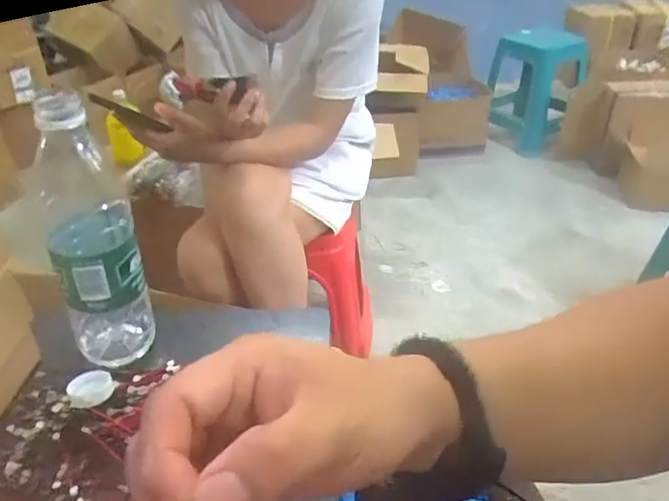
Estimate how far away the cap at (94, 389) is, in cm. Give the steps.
Endpoints: (66, 387), (116, 387)
True size ≈ 3.9 cm
Size in pixels = 116 − 66 = 50 px
Focal length ≈ 550 px
Depth = focal length × true size ÷ size in pixels = 550 × 3.9 ÷ 50 = 42.9 cm
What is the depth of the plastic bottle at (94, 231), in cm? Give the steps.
Endpoints: (59, 91), (118, 367)
True size ≈ 21.8 cm
Size in pixels = √((118 − 59)² + (367 − 91)²) = 282 px
Depth = focal length × true size ÷ size in pixels = 550 × 21.8 ÷ 282 = 42.5 cm
